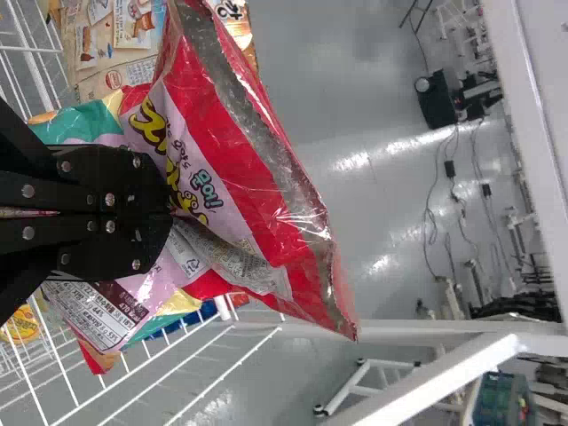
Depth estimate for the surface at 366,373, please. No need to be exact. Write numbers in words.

seven feet

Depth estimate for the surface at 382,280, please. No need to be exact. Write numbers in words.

nine feet

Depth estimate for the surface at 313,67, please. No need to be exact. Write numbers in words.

nine feet

